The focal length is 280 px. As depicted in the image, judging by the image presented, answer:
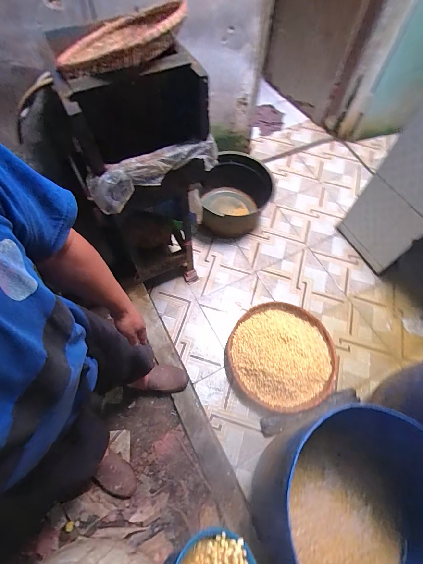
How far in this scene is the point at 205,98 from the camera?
2.531 feet

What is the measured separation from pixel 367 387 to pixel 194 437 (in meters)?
0.91

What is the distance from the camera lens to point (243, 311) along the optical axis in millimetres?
1604

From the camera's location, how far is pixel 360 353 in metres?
1.53

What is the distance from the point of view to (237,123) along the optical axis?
168.9 cm

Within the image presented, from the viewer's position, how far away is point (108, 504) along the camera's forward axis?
3.535 ft

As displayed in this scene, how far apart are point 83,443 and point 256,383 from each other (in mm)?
809

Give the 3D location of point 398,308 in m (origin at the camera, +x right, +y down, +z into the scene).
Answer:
(1.072, 0.153, 1.631)

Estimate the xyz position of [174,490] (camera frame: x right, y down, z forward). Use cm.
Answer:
(-14.4, 80.7, 109.8)

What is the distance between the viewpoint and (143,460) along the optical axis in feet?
3.79

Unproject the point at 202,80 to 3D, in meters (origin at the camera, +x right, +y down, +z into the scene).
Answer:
(-0.023, -0.514, 0.726)

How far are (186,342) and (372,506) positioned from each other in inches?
40.00

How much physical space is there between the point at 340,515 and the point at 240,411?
0.53 m

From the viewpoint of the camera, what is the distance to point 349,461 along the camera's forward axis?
3.820 feet

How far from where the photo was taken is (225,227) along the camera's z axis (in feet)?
5.56

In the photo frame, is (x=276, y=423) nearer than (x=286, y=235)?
Yes

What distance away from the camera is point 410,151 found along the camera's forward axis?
1.27 meters

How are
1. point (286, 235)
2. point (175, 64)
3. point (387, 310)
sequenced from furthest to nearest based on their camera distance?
1. point (286, 235)
2. point (387, 310)
3. point (175, 64)

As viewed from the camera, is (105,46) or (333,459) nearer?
(105,46)

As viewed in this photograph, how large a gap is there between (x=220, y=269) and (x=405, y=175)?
3.372 ft

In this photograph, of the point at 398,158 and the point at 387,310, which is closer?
the point at 398,158

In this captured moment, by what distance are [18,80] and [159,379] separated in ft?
4.03

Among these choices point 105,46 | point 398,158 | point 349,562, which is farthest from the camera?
point 398,158
